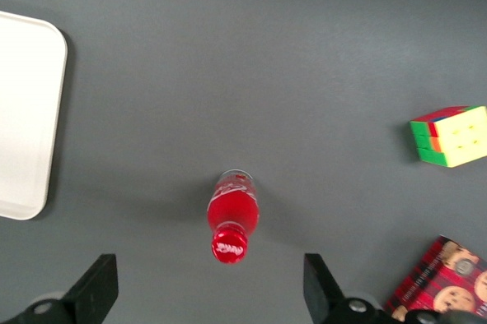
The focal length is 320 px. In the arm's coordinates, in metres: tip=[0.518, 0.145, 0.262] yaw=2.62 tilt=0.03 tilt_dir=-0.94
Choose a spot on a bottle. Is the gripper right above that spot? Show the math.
Bottle: pixel (231, 216)
Where the gripper would land: (226, 166)
Gap right in the picture: about 0.009 m
Gap up in the picture: about -0.020 m
Picture right, in the arm's axes = (cos(yaw), sin(yaw)) = (cos(2.62), sin(2.62)) = (-0.867, 0.498)
Picture up, in the arm's axes = (-sin(yaw), cos(yaw)) = (-0.498, -0.867)
Move = gap right * picture right + gap up * picture up = 0.009 * (-0.867, 0.498) + (-0.020) * (-0.498, -0.867) = (0.002, 0.022) m
New position = tip + move = (0.518, 0.145) + (0.002, 0.022) = (0.520, 0.167) m
Distance to move = sqrt(0.002^2 + 0.022^2) = 0.022 m
Lined up (within 0.02 m)? 0.022 >= 0.02, so no
